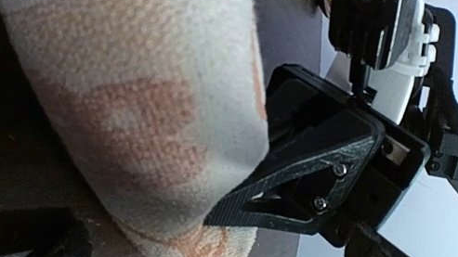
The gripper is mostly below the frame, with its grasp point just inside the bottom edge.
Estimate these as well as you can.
- gap between jaw tips and the towel at (127, 14)? Spell it out.
- eight centimetres
